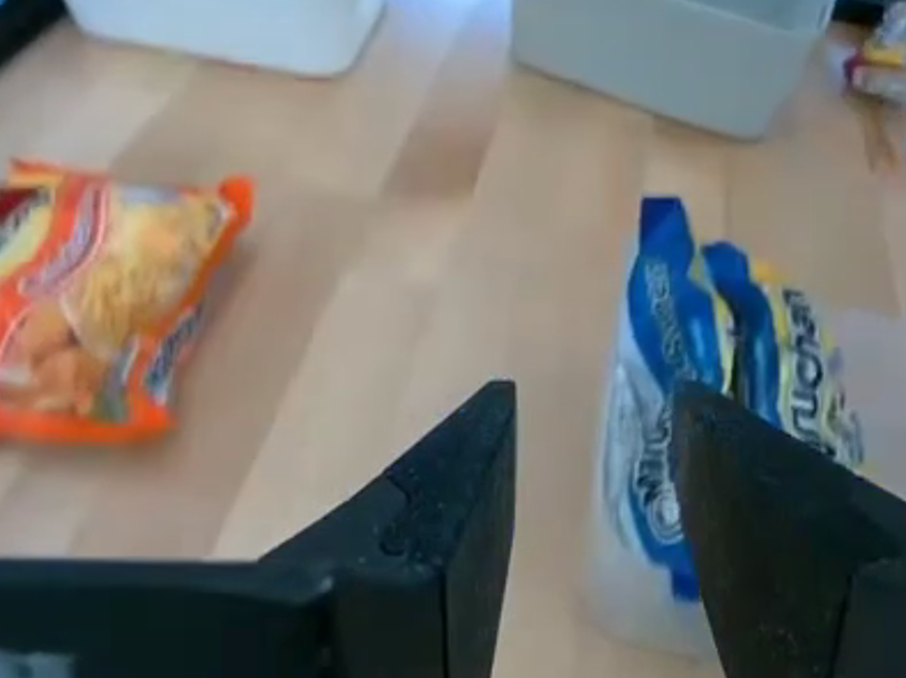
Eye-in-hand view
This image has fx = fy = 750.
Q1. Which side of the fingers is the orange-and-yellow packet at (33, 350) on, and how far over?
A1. left: 18.9 centimeters

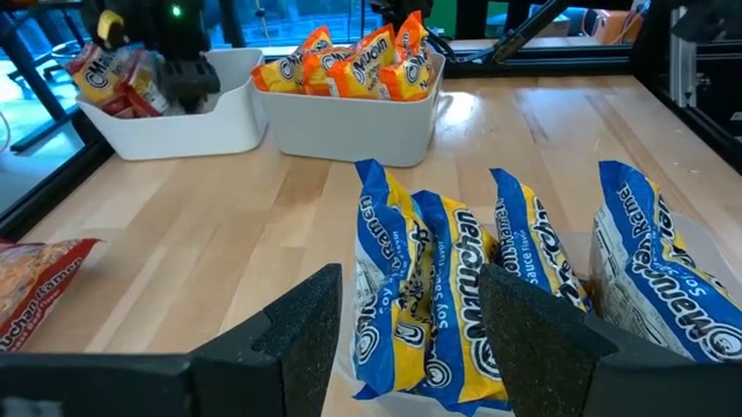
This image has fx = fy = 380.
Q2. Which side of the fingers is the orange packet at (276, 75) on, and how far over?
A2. left: 11.5 centimeters

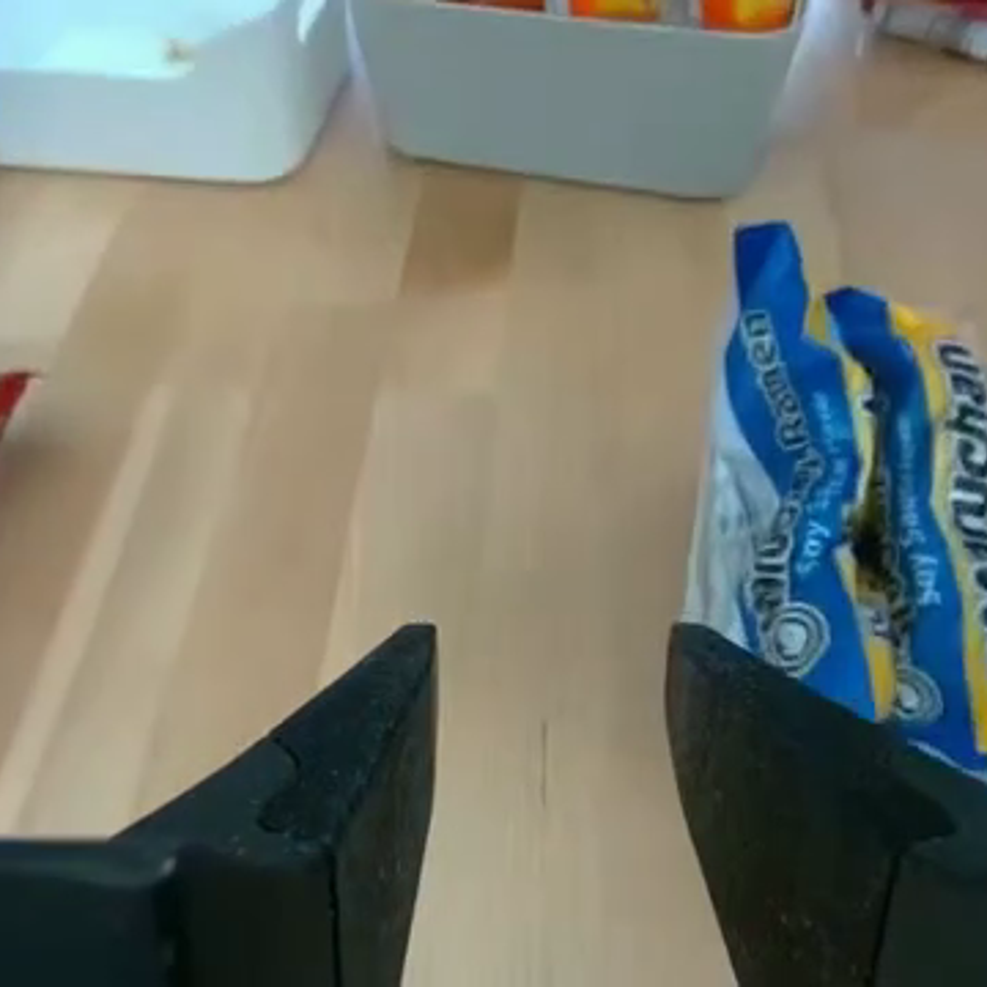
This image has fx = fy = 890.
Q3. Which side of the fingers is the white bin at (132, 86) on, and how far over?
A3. left: 15.8 centimeters

